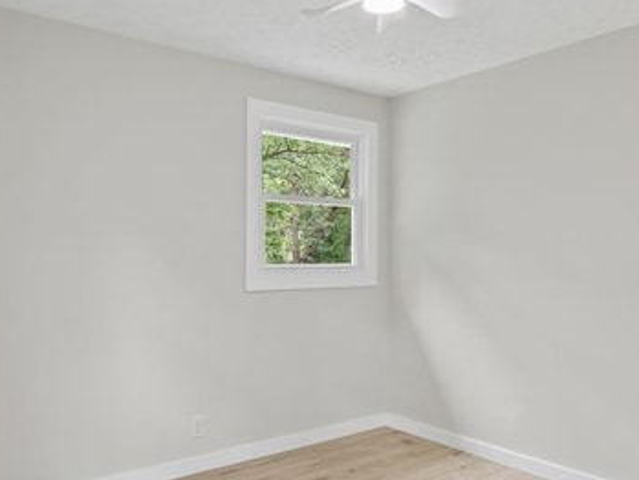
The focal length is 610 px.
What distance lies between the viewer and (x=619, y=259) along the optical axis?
3.18 metres

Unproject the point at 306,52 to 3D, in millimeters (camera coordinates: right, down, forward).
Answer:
(-66, -1112, 3669)

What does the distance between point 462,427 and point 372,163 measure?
2012mm

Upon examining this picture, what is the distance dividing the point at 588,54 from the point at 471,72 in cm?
83

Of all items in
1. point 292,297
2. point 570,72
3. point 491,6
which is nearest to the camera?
point 491,6

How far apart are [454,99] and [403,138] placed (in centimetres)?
54

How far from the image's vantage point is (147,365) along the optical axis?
11.6ft

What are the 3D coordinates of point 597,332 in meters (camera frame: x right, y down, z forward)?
(1.54, 0.51, 3.27)

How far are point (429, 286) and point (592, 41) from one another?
191cm

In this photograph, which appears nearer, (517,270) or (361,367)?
(517,270)

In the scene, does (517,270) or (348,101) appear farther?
(348,101)

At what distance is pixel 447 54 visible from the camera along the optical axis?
12.0ft

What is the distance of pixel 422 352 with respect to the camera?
4417 mm

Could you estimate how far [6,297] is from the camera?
3.12 metres

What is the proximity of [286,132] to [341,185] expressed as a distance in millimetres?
633

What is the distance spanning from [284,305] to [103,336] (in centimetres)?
121

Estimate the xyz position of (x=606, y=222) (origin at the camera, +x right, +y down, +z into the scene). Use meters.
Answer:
(1.58, -0.09, 3.26)

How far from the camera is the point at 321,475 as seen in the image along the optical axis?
364 centimetres

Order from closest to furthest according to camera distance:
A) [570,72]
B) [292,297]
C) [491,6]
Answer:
[491,6], [570,72], [292,297]

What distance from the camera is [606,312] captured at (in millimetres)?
3237

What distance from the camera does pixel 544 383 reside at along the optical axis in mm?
3539

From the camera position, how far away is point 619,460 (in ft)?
10.3

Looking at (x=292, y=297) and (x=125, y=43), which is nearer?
(x=125, y=43)
